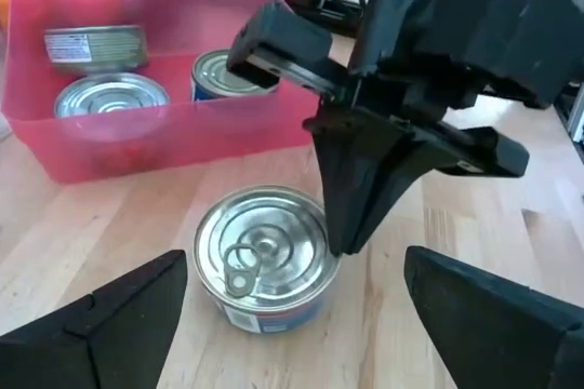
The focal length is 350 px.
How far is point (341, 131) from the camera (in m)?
0.194
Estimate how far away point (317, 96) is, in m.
0.278
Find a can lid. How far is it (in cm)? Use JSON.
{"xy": [102, 93], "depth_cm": 28.1}
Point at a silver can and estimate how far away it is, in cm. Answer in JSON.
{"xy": [265, 260], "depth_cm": 19.8}
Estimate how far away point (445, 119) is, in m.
0.389
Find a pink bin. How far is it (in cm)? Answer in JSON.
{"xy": [88, 147], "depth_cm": 24.0}
